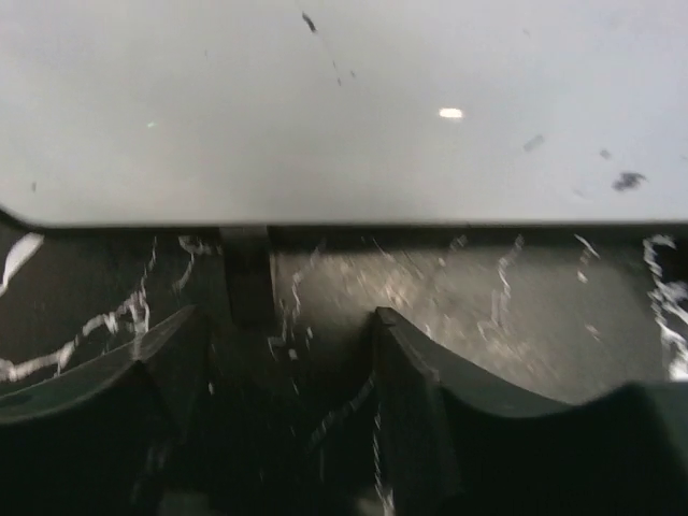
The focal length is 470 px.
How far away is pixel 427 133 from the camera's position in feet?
0.303

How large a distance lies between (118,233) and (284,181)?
0.089 meters

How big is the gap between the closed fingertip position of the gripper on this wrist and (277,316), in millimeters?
10

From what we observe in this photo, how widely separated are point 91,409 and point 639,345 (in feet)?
0.542

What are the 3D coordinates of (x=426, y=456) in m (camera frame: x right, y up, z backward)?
(0.014, -0.034, -0.080)

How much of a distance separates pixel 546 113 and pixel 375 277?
0.262ft

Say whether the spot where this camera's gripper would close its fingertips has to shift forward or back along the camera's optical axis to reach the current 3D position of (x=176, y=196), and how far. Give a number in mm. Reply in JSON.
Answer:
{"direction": "back", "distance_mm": 46}

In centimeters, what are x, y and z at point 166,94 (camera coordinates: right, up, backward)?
(-3.3, 3.0, -8.4)

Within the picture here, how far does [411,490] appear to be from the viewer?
9.2 cm

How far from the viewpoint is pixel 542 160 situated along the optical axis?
10.2 cm

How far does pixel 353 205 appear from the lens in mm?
106

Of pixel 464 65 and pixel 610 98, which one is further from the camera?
pixel 610 98

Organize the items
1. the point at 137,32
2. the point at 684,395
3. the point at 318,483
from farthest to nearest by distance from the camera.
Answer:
the point at 318,483 → the point at 137,32 → the point at 684,395

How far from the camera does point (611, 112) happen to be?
110mm

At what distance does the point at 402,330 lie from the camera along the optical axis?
0.121 meters

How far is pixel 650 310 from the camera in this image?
16.3 centimetres

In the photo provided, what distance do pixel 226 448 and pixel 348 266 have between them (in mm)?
73

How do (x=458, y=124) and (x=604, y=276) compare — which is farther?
(x=604, y=276)

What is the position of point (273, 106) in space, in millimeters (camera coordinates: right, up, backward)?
(-13, 28, -87)

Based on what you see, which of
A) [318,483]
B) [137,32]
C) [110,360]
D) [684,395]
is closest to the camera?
[684,395]

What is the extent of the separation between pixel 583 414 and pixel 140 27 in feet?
0.284

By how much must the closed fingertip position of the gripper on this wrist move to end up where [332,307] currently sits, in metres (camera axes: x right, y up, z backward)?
(0.015, 0.002, -0.010)

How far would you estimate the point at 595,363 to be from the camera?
0.159 metres

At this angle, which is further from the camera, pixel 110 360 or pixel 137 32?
pixel 110 360

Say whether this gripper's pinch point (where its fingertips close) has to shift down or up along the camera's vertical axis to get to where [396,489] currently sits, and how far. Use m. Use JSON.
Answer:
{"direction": "down", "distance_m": 0.035}

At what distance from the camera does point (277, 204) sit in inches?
4.13
